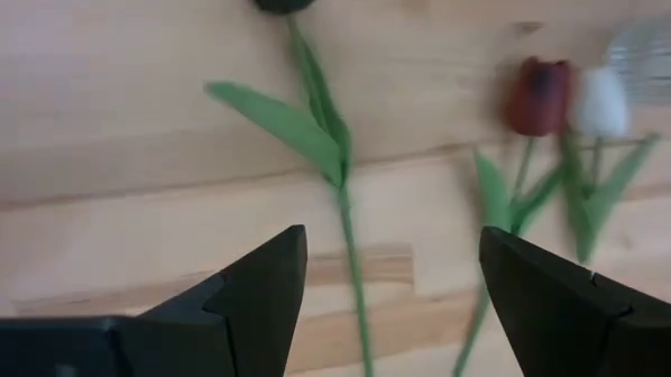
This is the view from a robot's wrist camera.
vertical distance from gripper axis to the dark red tulip seen at (536, 107) (tool frame)? A rough figure will do. 21 millimeters up
Left or right of the claw is the dark red tulip seen at (536, 107)? right
What's the forward offset of the dark red tulip seen at (536, 107) from the fingertips along the tool axis? A rough figure will do. 124 millimeters
